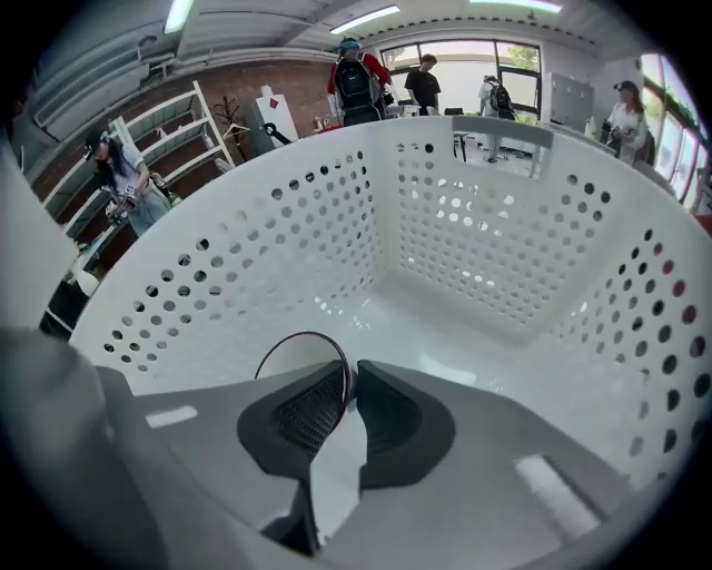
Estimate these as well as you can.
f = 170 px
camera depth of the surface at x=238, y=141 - 1.83 m
